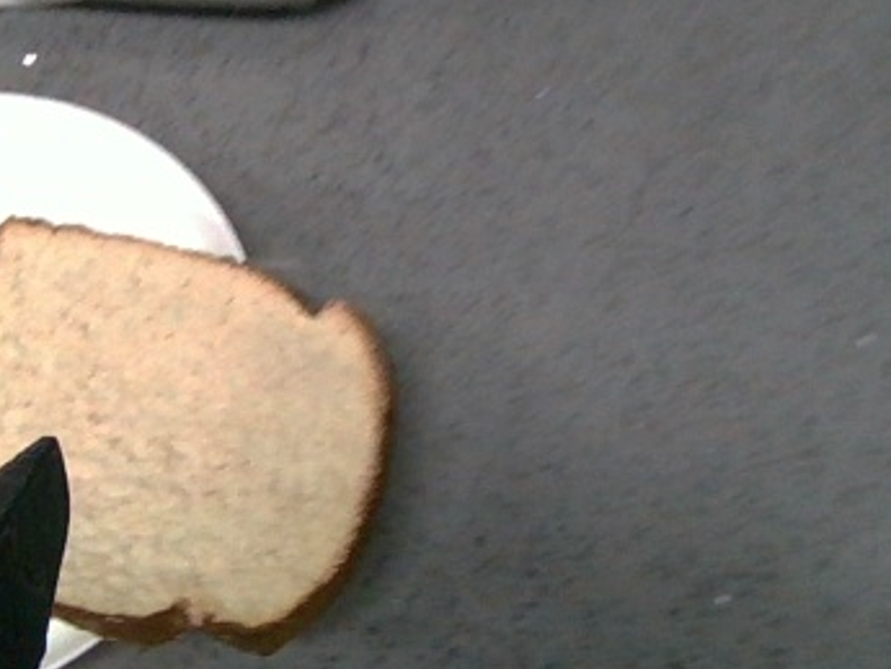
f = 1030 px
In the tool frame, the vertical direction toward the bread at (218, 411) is down.
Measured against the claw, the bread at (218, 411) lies left.
